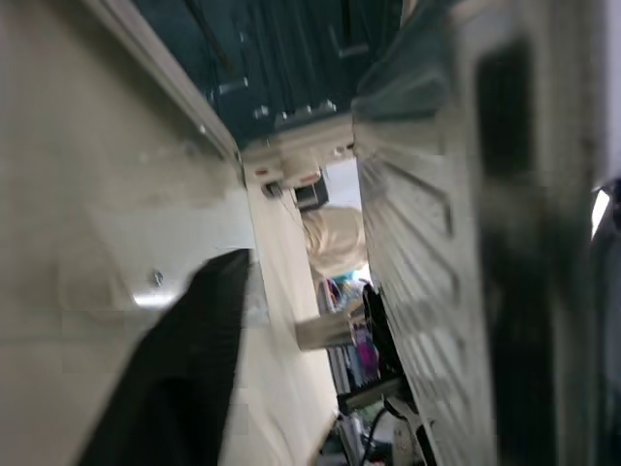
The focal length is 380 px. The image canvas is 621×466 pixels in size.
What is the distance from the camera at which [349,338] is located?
19.69 inches

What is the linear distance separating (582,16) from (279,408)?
1.211ft

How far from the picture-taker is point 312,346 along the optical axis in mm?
547

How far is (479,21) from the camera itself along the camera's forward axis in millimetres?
103

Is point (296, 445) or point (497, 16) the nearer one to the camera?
point (497, 16)

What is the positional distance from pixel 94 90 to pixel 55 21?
0.105 ft

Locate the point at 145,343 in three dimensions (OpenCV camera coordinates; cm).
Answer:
(-3.1, 2.0, 7.1)

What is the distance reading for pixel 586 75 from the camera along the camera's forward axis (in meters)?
0.12

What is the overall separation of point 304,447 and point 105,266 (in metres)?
0.35

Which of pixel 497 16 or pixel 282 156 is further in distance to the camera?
pixel 282 156

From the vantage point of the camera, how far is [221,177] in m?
0.34

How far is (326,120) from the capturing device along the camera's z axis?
34.9 cm

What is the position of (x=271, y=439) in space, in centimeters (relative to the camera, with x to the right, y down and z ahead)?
(-3.4, 18.0, 33.2)

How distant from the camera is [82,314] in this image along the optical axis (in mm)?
157

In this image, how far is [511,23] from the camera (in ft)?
0.32

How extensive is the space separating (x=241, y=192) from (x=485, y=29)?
311 millimetres

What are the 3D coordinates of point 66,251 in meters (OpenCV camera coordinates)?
(-0.100, 0.007, 0.155)

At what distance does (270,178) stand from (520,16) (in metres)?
0.34

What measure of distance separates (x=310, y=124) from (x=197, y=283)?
291 millimetres

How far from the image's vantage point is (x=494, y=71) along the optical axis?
0.10 meters
